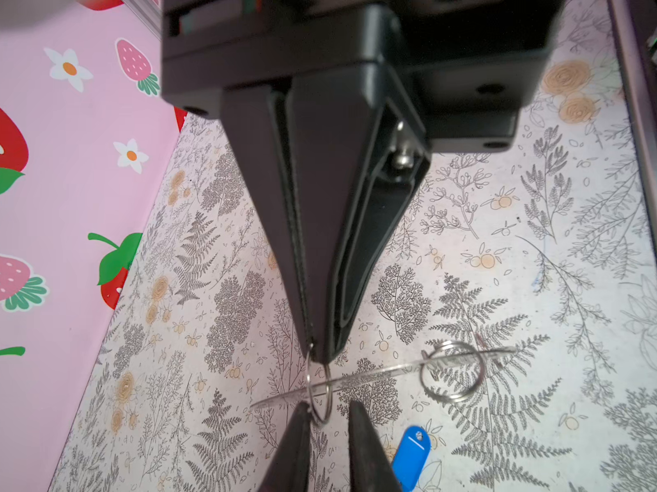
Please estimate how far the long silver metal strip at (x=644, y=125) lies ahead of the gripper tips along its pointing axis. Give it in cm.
18.9 cm

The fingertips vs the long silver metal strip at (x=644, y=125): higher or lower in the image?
lower

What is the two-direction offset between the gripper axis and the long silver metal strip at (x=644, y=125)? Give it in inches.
right: 10.5 in, up: 3.1 in

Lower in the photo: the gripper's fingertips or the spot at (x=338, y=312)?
the gripper's fingertips

